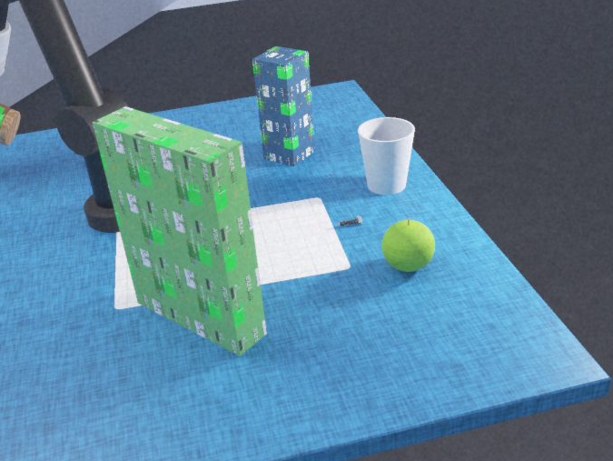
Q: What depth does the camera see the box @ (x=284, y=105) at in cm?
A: roughly 125.9 cm
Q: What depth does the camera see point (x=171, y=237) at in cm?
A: roughly 87.6 cm
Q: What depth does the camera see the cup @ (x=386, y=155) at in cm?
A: roughly 116.2 cm
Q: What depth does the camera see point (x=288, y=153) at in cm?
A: roughly 131.0 cm
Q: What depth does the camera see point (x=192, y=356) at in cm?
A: roughly 91.3 cm
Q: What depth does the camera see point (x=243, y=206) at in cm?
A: roughly 82.6 cm
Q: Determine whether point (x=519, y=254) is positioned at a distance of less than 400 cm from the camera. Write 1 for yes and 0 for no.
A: 1
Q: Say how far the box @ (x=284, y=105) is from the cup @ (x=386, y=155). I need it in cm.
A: roughly 21.3 cm
